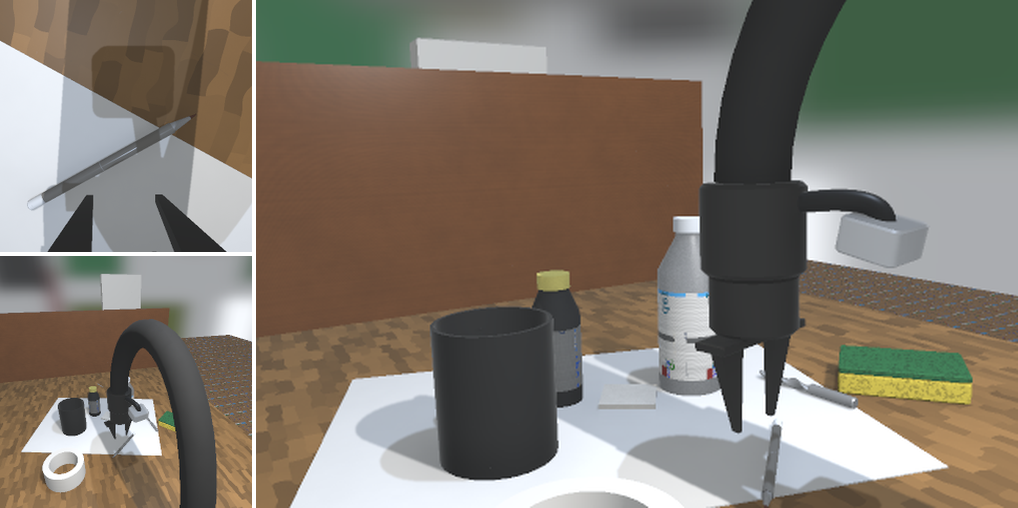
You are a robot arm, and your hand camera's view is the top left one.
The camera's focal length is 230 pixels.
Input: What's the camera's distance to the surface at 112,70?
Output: The depth is 0.156 meters.
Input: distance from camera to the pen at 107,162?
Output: It's about 0.164 meters away.
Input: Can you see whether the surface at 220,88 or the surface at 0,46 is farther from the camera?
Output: The surface at 220,88 lies farther out.
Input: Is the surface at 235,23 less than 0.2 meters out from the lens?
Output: yep
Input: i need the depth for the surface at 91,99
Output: Depth: 0.158 meters.
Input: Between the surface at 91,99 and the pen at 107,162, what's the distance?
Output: About 0.046 meters, straight-line.
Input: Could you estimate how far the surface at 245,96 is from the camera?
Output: Roughly 0.173 meters from the viewpoint.
